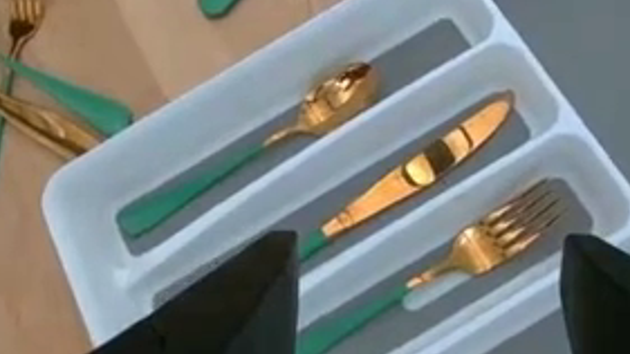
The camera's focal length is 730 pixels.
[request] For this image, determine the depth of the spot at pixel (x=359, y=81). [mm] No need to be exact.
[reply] 405
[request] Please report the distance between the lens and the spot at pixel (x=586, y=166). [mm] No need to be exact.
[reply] 364
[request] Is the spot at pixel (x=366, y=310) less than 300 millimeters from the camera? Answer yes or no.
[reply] No
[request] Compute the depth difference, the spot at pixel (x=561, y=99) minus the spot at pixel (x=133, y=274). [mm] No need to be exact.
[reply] -56
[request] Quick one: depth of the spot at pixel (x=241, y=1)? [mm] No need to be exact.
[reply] 466
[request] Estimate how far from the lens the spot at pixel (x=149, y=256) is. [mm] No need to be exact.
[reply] 424
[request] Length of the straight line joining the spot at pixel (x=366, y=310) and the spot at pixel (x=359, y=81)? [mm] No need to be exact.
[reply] 126
